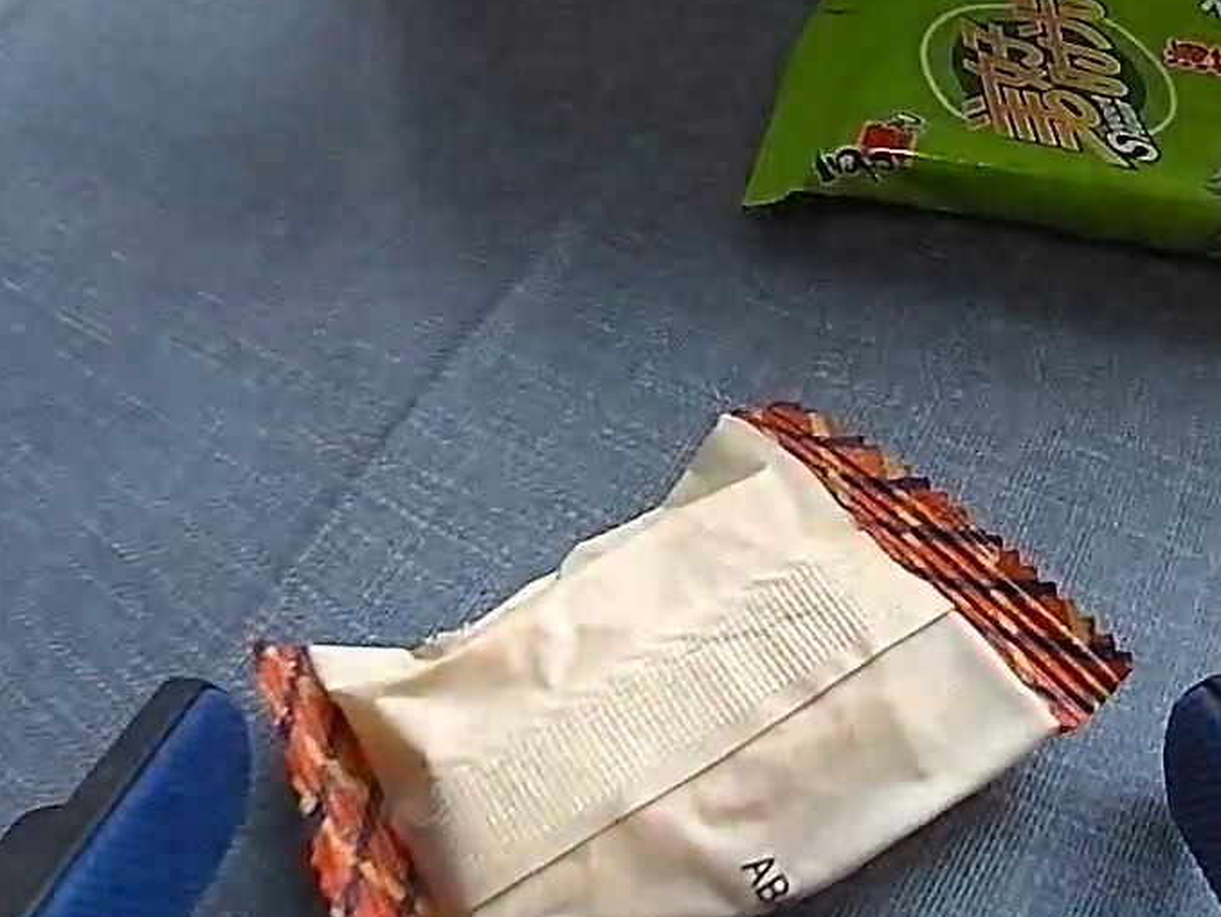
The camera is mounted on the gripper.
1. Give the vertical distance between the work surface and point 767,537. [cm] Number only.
1.6
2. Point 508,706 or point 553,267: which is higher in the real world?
point 508,706
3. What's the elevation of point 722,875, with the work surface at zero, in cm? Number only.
1.5
